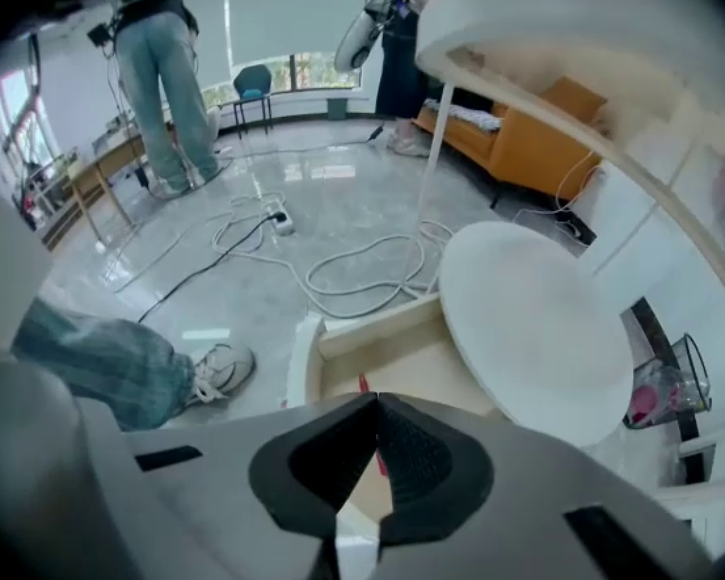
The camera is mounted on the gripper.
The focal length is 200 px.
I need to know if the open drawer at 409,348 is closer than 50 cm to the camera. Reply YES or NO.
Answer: YES.
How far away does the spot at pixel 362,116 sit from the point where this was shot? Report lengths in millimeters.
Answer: 2204 mm.
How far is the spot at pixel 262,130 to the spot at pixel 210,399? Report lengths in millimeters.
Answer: 2830 mm.
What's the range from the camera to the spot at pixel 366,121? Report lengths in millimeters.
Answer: 2138 mm.
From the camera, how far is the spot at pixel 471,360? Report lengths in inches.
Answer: 7.8 in.
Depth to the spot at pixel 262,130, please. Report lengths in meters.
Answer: 1.928 m.
